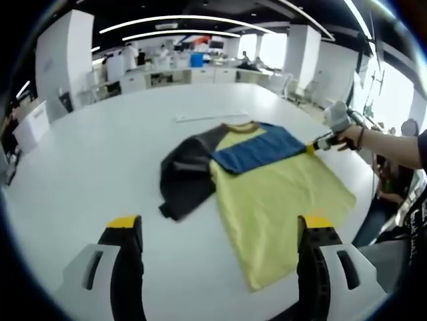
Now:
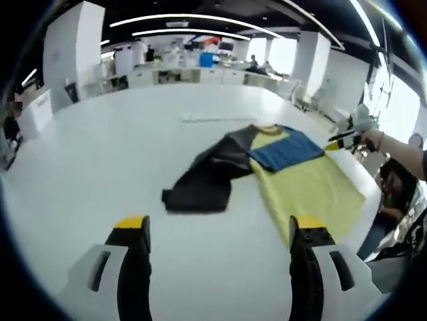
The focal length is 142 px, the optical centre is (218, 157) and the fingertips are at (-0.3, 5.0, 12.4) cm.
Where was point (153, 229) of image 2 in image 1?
[145, 229]
